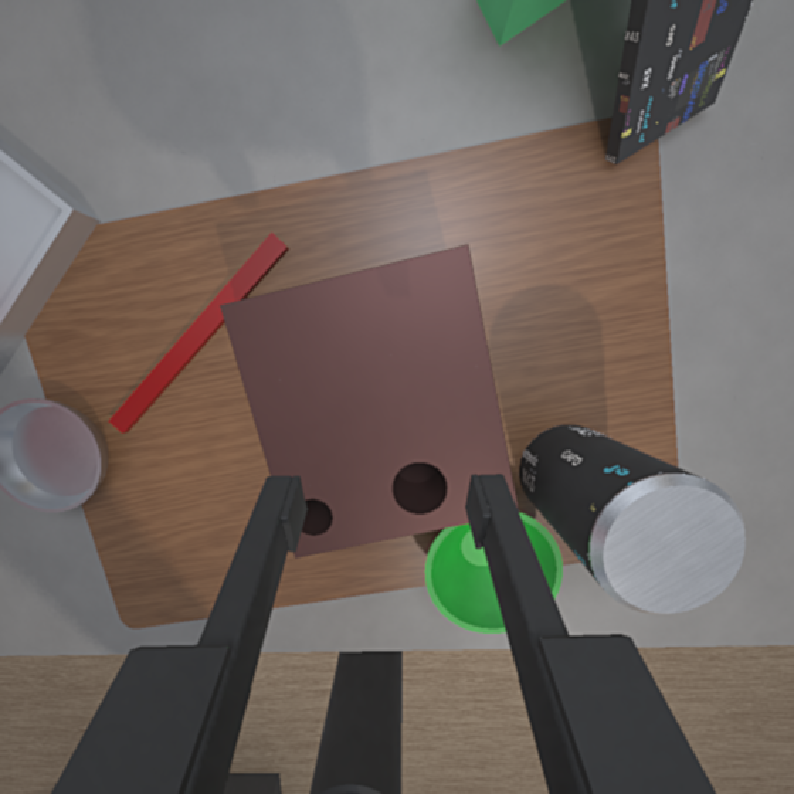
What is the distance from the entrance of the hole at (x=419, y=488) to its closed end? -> 4.9 centimeters
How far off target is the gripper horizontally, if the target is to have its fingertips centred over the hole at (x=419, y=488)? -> 4.0 centimeters
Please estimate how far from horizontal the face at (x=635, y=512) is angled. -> 0°
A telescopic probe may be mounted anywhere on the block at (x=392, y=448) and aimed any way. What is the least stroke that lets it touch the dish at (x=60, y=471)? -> 14.8 centimeters
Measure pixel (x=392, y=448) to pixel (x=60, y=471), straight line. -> 28.3 centimeters
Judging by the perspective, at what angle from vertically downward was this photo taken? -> 9°
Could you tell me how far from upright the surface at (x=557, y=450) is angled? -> 0°
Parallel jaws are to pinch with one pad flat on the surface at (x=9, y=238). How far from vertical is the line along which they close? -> 0°
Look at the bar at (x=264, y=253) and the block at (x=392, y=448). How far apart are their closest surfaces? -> 1.8 centimeters
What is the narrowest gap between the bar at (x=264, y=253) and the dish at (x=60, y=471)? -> 1.0 centimeters
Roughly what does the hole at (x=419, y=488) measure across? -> 3.4 centimeters
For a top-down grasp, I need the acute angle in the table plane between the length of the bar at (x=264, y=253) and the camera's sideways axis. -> 45°
